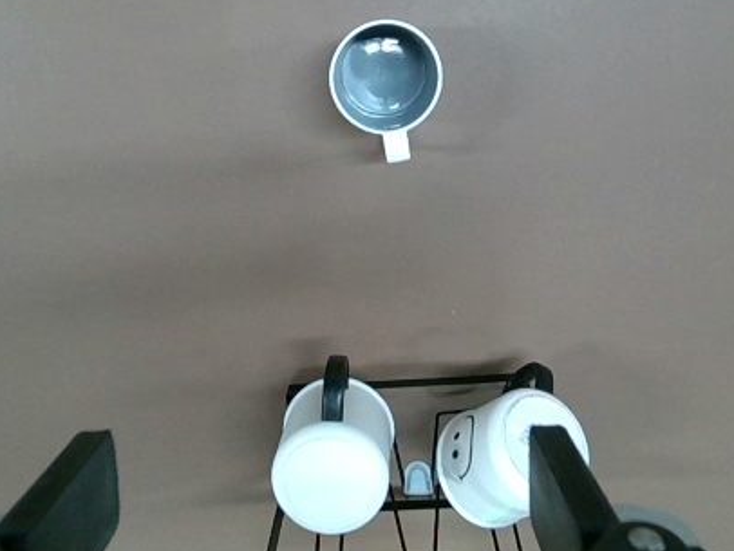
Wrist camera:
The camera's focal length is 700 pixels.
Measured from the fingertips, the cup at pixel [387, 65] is 42.9cm away.
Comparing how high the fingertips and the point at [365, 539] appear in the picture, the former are higher.
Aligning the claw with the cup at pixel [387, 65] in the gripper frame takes 2.9cm to the right and 10.9cm up.
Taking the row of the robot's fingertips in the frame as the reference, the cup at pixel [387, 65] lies above it.
